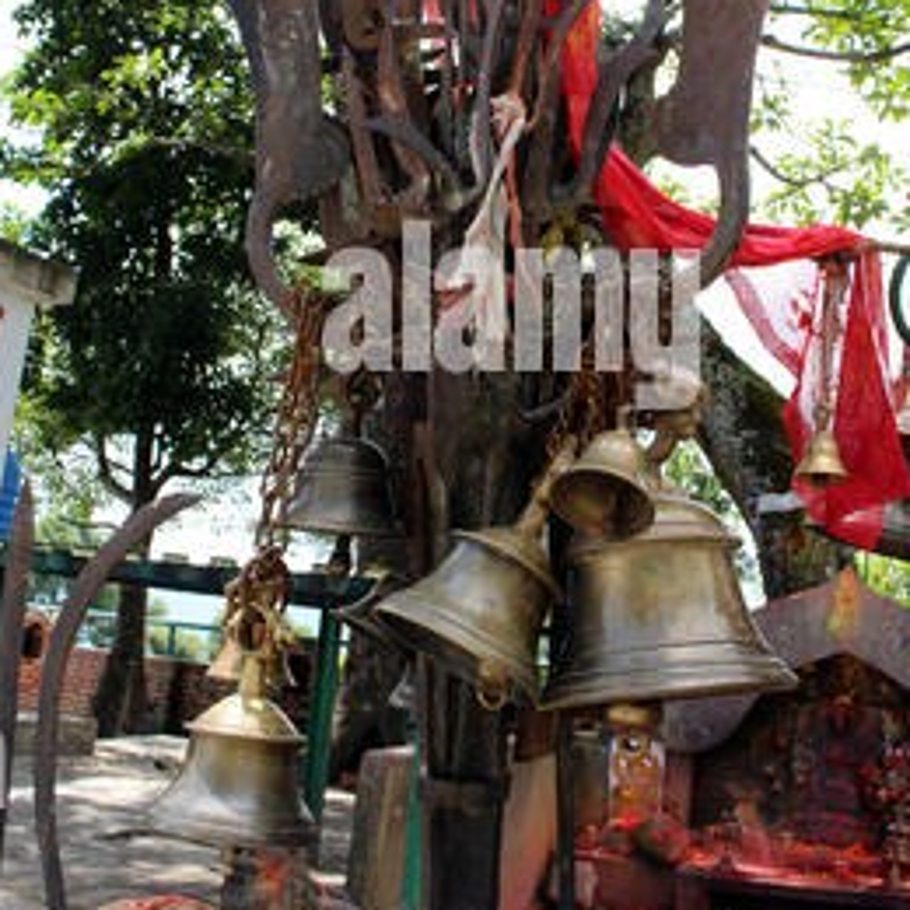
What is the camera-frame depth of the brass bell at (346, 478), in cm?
327.7
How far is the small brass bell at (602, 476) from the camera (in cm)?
272.3
